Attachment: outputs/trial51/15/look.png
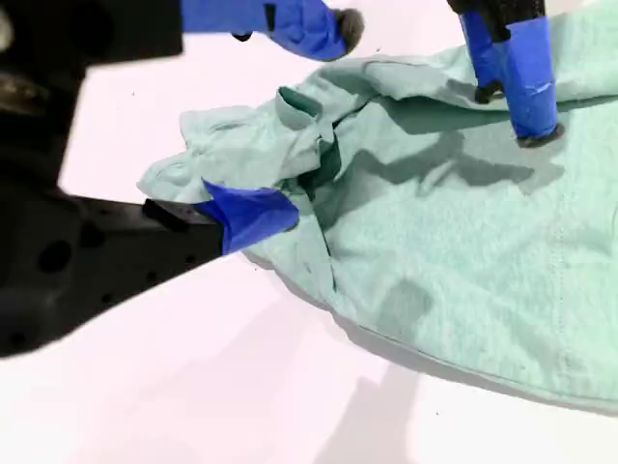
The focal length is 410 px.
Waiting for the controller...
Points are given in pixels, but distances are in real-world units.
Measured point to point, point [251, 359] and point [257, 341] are 0.9 centimetres apart.
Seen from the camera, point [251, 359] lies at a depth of 19.1 centimetres.
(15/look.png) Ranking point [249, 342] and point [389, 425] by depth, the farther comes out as point [249, 342].
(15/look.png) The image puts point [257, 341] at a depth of 19.4 centimetres.
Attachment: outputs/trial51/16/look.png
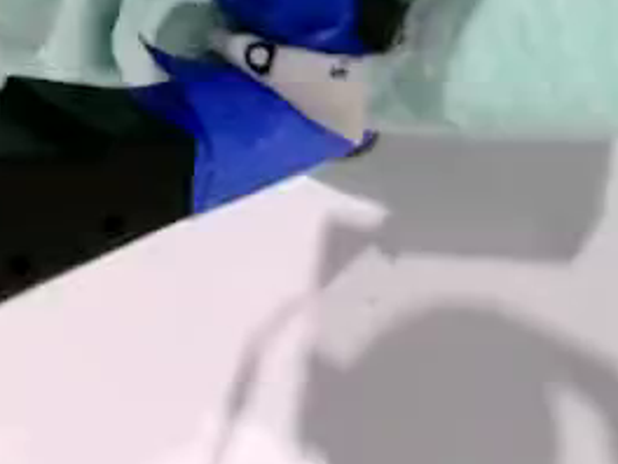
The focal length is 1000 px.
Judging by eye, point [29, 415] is 21.1 centimetres from the camera.
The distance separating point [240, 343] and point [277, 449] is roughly 1.9 centimetres.
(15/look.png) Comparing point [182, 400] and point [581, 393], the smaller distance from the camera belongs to point [581, 393].
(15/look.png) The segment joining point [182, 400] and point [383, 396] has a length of 10.2 centimetres.
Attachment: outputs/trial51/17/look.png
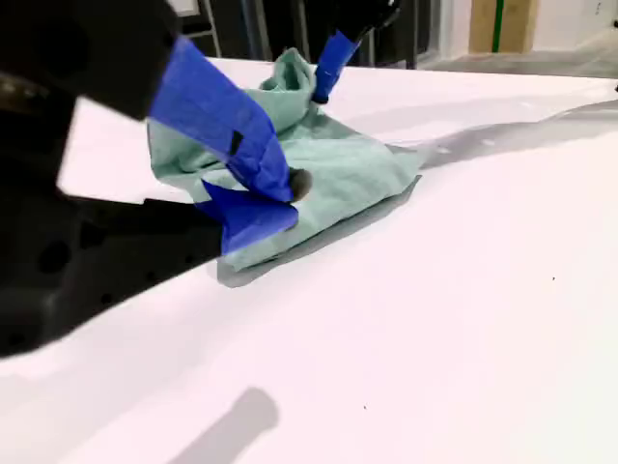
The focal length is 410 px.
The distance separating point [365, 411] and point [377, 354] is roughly 2.3 centimetres.
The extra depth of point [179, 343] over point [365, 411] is 3.1 centimetres.
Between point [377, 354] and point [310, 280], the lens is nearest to point [377, 354].
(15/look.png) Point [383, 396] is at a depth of 15.3 centimetres.
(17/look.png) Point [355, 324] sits 16.2 centimetres from the camera.
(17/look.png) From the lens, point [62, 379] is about 15.1 centimetres away.
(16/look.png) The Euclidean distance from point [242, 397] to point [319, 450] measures 1.8 centimetres.
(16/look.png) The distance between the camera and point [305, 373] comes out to 16.0 centimetres.
